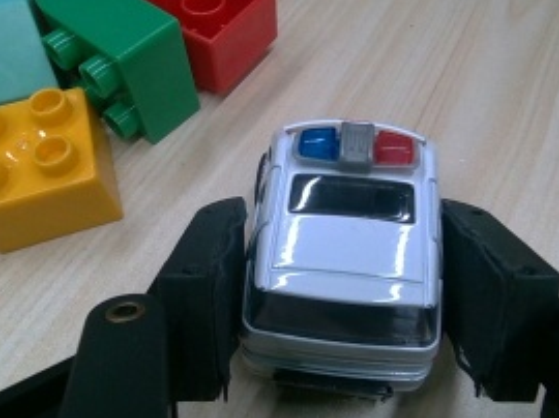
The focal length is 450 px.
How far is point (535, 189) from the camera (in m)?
0.12
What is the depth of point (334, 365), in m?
0.08
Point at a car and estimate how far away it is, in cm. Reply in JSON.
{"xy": [342, 278], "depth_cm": 7.4}
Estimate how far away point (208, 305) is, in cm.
6.7
